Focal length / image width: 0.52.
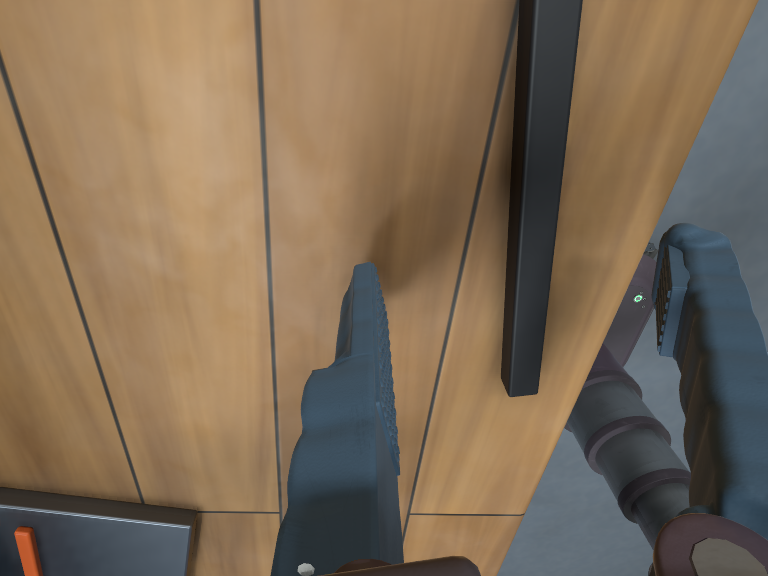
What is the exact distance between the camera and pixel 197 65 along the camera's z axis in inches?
6.54

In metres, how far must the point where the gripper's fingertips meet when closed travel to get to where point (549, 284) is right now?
0.083

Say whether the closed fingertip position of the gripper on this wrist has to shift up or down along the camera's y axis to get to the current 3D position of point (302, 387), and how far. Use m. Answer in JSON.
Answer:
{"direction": "down", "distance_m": 0.060}

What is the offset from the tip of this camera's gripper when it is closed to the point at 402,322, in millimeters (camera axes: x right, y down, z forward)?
(11, 18, 31)

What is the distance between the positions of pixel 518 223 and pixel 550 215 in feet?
0.046

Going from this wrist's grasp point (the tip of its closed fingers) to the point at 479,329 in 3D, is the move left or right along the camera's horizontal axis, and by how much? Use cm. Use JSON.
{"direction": "right", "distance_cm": 5.6}

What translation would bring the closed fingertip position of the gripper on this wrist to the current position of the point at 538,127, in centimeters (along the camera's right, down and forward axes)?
(6.3, -6.7, -3.6)

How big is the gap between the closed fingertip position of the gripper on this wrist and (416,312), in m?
0.036

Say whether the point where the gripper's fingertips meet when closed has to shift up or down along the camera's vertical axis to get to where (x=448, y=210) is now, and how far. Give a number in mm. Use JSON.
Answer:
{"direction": "up", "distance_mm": 40}

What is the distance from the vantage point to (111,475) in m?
0.289

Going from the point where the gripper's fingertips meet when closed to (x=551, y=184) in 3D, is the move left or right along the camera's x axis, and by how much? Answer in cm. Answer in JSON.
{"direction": "right", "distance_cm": 7.3}

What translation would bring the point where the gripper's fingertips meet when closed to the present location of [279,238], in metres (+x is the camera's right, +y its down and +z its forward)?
(-0.051, -0.027, 0.002)

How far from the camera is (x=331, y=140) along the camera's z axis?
0.601 feet

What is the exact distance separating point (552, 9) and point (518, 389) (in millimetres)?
185

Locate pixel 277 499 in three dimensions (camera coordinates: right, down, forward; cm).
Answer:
(-8.0, 15.9, 31.2)

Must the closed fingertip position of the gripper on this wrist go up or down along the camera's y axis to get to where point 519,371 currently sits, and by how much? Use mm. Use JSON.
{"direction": "down", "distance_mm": 45}

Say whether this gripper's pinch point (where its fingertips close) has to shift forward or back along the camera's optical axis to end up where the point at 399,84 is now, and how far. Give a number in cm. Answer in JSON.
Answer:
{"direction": "back", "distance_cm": 3.1}

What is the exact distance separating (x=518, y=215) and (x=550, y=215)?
14 mm

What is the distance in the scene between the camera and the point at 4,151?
17.9 centimetres

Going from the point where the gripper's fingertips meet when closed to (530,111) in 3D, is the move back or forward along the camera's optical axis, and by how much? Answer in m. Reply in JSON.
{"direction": "back", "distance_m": 0.040}
